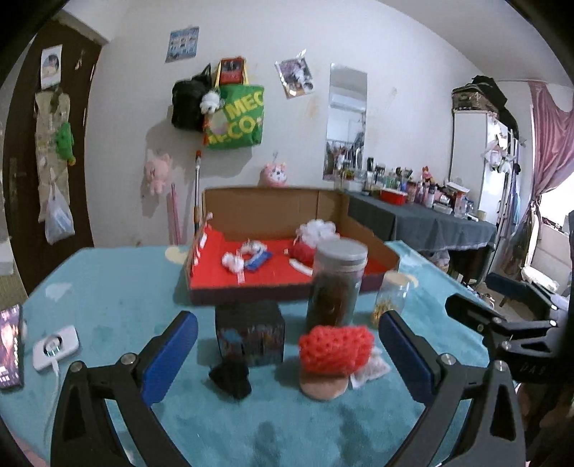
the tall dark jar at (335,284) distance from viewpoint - 22.2 cm
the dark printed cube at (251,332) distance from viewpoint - 20.0 cm
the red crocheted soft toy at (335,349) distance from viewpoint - 18.2 cm
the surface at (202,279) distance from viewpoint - 33.3 cm
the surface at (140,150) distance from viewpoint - 109.4 cm
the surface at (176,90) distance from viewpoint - 82.2 cm
